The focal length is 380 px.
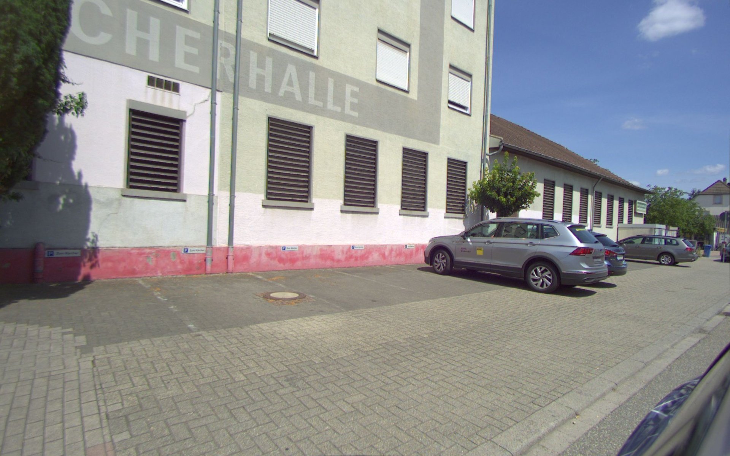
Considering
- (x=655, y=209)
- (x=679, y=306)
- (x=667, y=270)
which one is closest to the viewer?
(x=679, y=306)

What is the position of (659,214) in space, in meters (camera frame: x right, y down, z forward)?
(29.59, -0.83, 37.34)

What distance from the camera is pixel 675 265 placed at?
19260 mm

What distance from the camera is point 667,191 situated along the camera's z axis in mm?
37255

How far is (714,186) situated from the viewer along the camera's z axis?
65.3 metres

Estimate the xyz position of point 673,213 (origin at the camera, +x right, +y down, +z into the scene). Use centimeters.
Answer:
(3029, -94, 3643)

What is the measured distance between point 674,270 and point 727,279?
113 inches

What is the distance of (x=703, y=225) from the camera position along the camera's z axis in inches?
1595

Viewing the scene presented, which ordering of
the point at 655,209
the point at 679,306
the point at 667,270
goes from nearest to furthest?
the point at 679,306, the point at 667,270, the point at 655,209

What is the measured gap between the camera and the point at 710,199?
65.4m

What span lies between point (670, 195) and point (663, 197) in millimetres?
579

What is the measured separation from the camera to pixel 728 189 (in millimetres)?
63722

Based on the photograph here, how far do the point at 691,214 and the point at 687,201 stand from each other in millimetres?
1284

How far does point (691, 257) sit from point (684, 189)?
23238 mm

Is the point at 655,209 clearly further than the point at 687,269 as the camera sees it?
Yes

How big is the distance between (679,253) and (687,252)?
89 cm

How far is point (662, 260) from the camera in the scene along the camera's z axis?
2191cm

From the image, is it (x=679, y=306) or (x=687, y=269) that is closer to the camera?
(x=679, y=306)

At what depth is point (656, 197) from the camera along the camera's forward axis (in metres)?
36.6

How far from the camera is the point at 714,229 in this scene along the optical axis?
133ft

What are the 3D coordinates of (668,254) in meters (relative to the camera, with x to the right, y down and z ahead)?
(16.14, 1.54, 19.78)

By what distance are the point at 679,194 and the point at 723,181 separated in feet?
115
